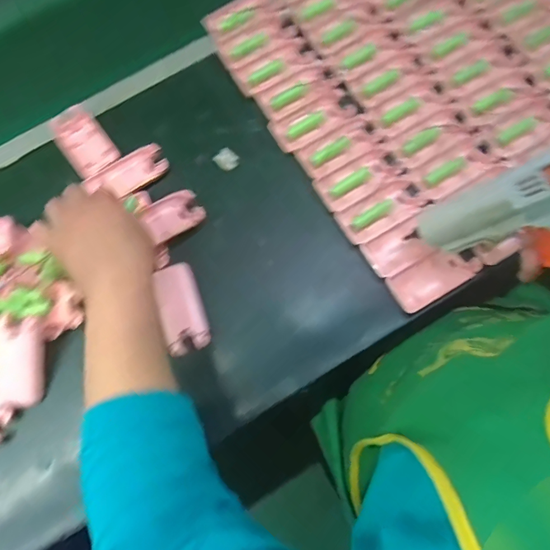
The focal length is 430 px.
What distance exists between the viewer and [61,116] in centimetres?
53.7

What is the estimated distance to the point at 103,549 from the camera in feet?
0.934

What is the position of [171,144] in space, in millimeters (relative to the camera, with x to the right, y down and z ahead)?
(-129, -164, 536)

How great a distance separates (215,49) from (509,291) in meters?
0.489

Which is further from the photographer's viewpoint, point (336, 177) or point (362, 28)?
point (362, 28)

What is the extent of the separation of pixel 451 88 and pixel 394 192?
6.10 inches

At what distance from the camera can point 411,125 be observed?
49.0 centimetres

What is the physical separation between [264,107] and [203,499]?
1.374 ft

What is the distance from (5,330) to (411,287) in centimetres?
41.7

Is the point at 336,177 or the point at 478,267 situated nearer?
the point at 478,267

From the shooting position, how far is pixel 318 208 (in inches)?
18.91

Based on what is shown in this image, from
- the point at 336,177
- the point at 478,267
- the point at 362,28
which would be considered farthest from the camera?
the point at 362,28

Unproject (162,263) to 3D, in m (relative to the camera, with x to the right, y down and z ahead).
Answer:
(-0.124, -0.012, 0.475)

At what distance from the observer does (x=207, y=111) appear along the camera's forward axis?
526 mm

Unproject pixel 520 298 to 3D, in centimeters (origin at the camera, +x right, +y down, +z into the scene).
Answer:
(31.8, 3.0, 54.4)

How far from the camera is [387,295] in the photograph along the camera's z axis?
1.463 ft

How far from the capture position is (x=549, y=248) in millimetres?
368

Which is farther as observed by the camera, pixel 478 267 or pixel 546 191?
pixel 478 267

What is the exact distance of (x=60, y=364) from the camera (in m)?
0.469

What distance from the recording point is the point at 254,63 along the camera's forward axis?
53.0 cm

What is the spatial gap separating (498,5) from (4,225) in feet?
2.324

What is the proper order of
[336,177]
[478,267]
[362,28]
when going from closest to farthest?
[478,267]
[336,177]
[362,28]

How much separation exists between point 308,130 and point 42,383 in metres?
0.411
